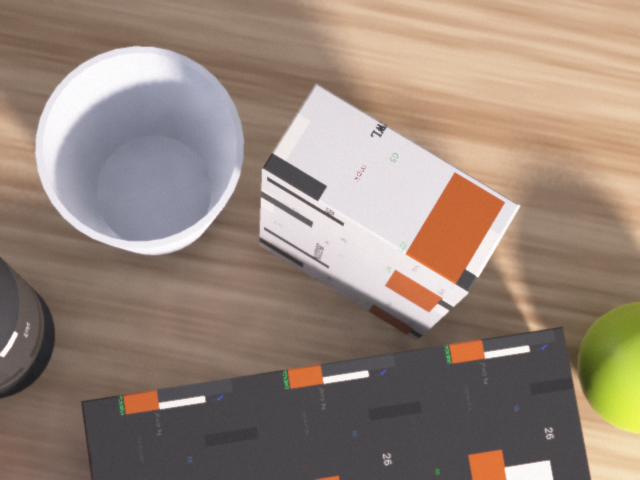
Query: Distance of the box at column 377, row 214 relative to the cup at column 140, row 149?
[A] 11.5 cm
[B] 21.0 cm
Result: [B]
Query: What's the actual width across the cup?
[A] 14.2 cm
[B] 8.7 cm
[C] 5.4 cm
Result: [B]
